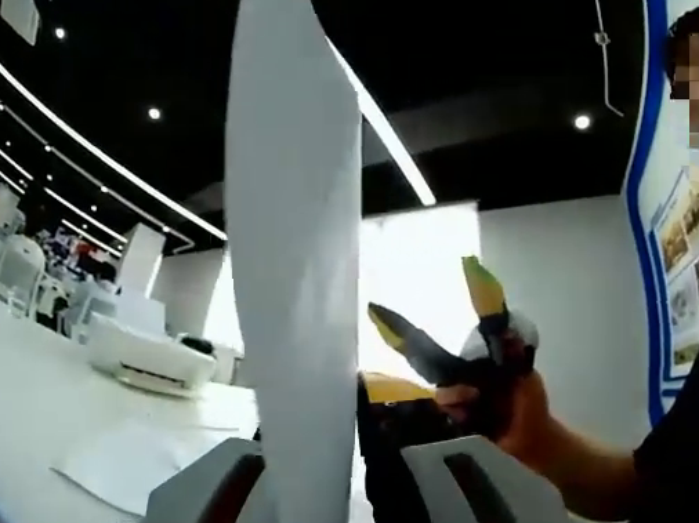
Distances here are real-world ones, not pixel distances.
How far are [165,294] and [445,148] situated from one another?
19.857ft

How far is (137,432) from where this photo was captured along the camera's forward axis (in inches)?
12.99

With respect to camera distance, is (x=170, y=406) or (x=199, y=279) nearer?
(x=170, y=406)

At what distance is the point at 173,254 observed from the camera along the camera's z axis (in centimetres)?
591.2

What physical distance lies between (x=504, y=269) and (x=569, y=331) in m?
0.847

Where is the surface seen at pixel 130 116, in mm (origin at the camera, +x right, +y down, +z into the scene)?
(-2564, -1610, 2347)

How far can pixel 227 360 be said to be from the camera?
3.525 m

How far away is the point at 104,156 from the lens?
8.573 feet

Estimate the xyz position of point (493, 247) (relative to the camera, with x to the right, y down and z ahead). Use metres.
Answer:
(1.365, -0.108, 2.519)

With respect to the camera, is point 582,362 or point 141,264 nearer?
point 582,362

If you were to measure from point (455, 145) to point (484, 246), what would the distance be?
3.239ft

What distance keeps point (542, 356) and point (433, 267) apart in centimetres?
134.7

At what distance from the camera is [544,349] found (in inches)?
74.35

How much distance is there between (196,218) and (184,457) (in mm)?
4233

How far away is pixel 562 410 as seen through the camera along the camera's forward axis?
158.7cm

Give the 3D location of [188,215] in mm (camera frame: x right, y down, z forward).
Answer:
(-2440, -645, 3896)

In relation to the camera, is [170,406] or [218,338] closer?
[170,406]

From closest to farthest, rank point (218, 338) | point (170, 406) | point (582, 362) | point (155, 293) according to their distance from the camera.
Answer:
point (170, 406)
point (582, 362)
point (218, 338)
point (155, 293)

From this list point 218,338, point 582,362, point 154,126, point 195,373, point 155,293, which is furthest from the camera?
point 155,293

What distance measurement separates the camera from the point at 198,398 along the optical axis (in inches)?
30.15

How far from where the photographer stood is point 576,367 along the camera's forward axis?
167.1 cm

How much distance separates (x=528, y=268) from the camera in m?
2.254

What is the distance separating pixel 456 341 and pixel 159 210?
5.016 meters
